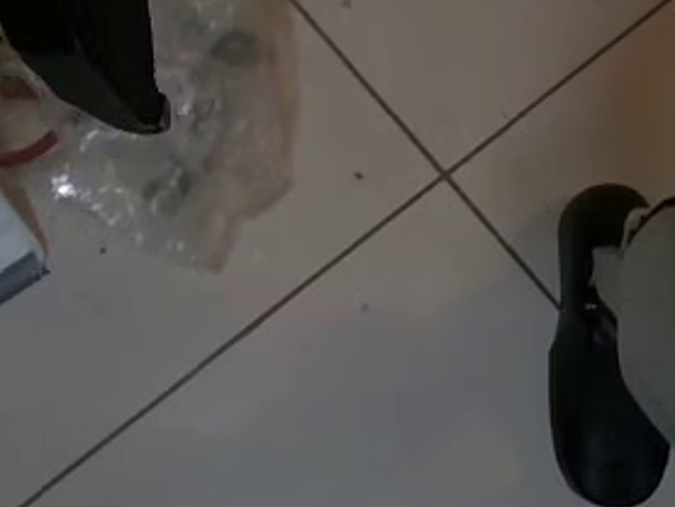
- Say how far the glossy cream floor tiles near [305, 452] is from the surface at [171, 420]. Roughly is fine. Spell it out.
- Eight centimetres
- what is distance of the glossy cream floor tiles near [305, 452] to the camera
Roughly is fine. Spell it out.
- Sixty-one centimetres
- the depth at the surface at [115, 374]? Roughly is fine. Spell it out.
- Sixty-two centimetres
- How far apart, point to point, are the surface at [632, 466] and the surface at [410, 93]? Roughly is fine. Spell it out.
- Twenty-eight centimetres
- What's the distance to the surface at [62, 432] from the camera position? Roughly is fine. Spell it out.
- Sixty-one centimetres
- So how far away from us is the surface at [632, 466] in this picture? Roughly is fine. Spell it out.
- Fifty-six centimetres
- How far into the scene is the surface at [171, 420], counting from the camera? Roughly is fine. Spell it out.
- Sixty-one centimetres
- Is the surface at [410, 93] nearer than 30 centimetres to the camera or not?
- No
